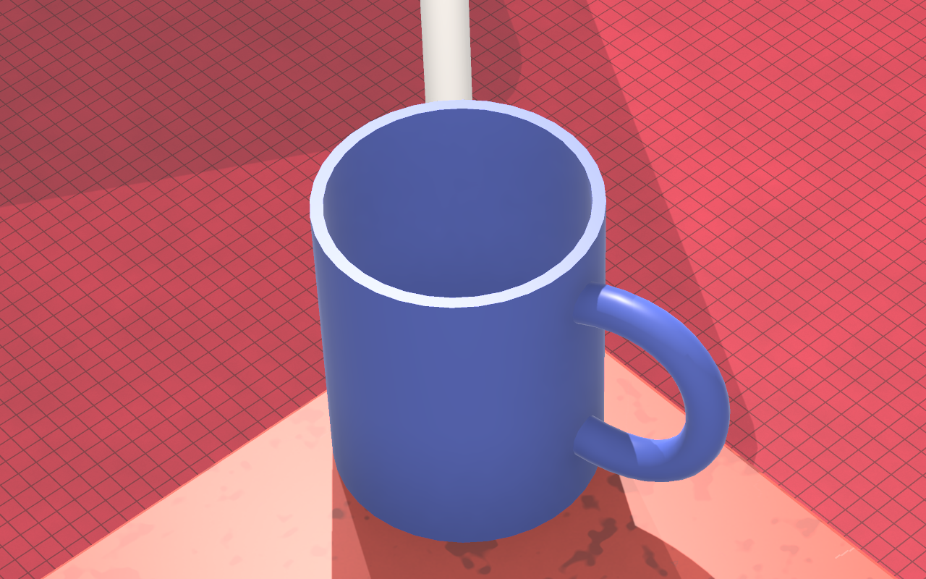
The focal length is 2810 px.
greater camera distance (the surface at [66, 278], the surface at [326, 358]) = The surface at [66, 278].
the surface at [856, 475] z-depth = 1.674 meters.
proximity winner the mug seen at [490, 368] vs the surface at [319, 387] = The mug seen at [490, 368].
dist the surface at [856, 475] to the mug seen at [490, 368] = 1.084 meters.
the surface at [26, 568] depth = 1.644 meters.
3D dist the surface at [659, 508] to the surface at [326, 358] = 0.088 meters.
